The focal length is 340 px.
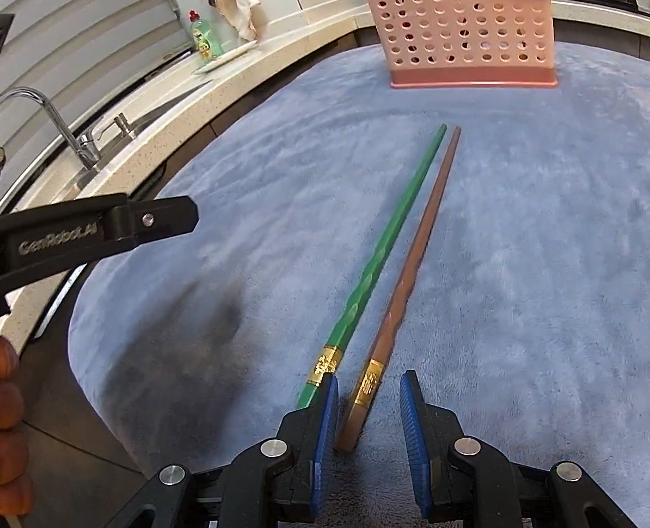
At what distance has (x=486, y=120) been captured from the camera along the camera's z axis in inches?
9.20

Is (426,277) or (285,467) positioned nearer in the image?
(285,467)

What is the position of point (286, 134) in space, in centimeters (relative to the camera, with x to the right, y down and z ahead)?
(-4.3, -13.4, 33.2)

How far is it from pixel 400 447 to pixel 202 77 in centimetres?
90.7

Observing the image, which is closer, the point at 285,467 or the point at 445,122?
the point at 285,467

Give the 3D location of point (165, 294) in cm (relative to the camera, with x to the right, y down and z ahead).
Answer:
(-11.8, 1.9, 23.0)

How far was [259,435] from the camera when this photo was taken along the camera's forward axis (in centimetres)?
13.4

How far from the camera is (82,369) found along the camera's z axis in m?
0.224

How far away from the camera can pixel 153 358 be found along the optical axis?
0.192 m

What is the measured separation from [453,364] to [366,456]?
1.99 inches

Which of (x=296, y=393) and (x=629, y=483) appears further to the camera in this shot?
(x=296, y=393)

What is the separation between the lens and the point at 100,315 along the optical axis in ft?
0.844

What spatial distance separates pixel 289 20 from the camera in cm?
75.0

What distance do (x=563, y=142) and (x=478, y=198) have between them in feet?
0.319

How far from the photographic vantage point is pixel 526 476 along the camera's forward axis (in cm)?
5.9

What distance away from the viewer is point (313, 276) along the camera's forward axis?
184 mm

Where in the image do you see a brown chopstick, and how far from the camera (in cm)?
[414,261], 16.2 cm

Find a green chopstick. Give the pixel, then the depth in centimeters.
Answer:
(393, 234), 18.0 centimeters

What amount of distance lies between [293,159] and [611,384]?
274 mm

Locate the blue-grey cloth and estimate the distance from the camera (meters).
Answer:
(610, 289), 0.113 meters
